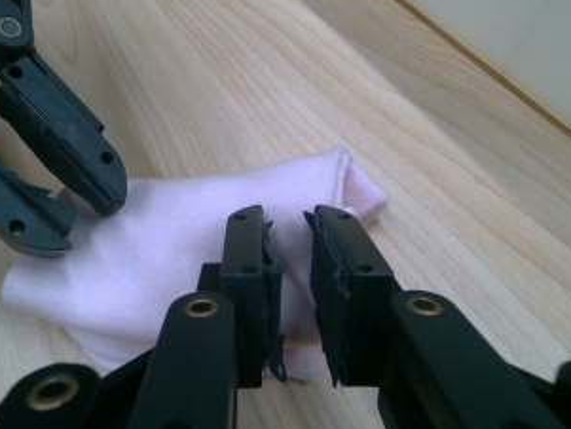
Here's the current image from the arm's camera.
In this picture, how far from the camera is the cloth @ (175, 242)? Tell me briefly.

9.1cm from the camera.

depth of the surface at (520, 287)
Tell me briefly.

Roughly 13.3cm.

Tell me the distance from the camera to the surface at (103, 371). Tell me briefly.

It's 9.6cm away.

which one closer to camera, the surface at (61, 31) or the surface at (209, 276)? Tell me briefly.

The surface at (209, 276) is the nearer one.

